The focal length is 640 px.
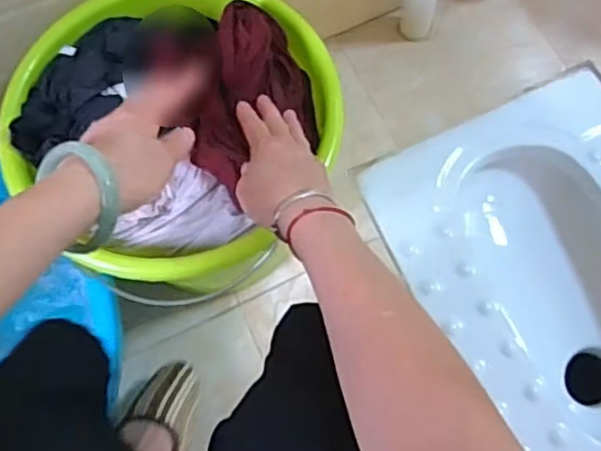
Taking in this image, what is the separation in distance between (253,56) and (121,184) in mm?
247

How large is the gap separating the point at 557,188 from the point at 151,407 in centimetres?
63.6

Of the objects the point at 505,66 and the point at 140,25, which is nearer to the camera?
the point at 140,25

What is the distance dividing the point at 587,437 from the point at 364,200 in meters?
0.418

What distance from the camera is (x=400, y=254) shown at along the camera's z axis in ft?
2.846

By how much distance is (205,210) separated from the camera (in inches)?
23.52

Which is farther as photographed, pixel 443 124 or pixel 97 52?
pixel 443 124

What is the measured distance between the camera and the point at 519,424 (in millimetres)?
836

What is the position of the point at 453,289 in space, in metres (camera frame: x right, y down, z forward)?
(0.204, 0.082, 0.845)

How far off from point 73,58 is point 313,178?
0.281m

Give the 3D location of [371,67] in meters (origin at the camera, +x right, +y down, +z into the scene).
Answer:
(0.110, -0.244, 0.963)

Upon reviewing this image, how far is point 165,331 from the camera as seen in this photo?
2.758 feet

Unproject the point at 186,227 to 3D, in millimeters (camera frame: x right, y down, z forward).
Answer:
(-103, 0, 599)

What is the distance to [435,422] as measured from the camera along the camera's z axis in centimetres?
31.6

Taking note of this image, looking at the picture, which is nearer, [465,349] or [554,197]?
[465,349]

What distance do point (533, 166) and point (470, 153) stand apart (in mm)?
107

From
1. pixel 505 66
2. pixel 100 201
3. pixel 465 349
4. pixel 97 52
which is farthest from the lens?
pixel 505 66

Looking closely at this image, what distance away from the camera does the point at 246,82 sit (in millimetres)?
587

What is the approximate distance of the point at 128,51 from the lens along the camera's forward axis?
1.998ft

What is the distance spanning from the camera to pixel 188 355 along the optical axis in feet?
2.748

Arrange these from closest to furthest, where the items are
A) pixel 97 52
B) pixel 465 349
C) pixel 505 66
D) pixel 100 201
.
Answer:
pixel 100 201, pixel 97 52, pixel 465 349, pixel 505 66

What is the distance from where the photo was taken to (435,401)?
1.049 ft

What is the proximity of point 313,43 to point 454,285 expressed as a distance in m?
0.391
